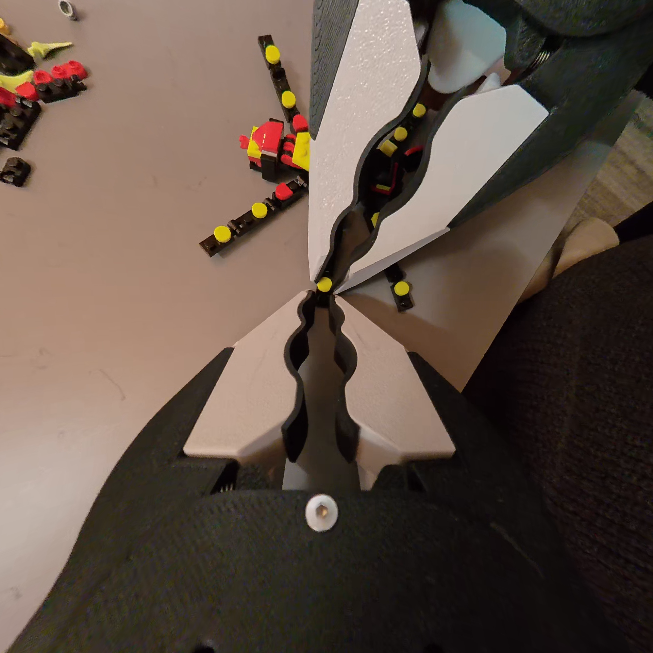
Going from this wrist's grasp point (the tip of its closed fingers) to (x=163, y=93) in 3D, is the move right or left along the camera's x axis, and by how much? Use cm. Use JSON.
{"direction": "left", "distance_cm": 9.4}

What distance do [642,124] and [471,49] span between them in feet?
6.92

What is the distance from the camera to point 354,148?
9.8 centimetres

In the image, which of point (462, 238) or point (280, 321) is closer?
point (280, 321)

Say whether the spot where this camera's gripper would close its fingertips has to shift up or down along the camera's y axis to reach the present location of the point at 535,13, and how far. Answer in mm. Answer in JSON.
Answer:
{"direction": "up", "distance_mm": 64}

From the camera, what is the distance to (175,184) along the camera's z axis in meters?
0.15

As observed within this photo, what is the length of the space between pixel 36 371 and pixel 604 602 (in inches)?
9.78

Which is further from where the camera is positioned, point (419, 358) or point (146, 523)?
point (419, 358)

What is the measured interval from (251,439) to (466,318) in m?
0.15

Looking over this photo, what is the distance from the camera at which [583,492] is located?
0.379 ft

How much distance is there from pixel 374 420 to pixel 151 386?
11.4cm

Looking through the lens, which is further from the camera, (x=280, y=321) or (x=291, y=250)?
(x=291, y=250)

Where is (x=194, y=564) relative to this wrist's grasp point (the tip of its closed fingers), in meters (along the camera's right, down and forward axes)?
(-0.021, 0.052, -0.109)

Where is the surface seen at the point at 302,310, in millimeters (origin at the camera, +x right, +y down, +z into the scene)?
(-11, -7, 120)

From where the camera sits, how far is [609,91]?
7.5cm

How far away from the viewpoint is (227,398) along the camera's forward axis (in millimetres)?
78

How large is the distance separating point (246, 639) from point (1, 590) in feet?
0.50

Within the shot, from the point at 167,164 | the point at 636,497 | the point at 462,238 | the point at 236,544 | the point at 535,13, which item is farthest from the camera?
the point at 462,238

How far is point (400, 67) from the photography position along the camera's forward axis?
8.3cm

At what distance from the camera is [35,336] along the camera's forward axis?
5.00 inches

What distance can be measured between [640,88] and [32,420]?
0.40 metres

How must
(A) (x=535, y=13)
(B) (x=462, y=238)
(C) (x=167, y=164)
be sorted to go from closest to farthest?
1. (A) (x=535, y=13)
2. (C) (x=167, y=164)
3. (B) (x=462, y=238)

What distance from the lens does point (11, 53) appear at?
0.459ft

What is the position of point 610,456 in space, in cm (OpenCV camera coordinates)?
(12.0, 5.5, 11.6)

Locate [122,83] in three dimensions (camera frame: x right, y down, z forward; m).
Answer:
(-0.115, -0.138, 0.155)

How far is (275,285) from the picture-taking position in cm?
15.2

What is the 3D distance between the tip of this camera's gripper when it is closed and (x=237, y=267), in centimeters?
5.2
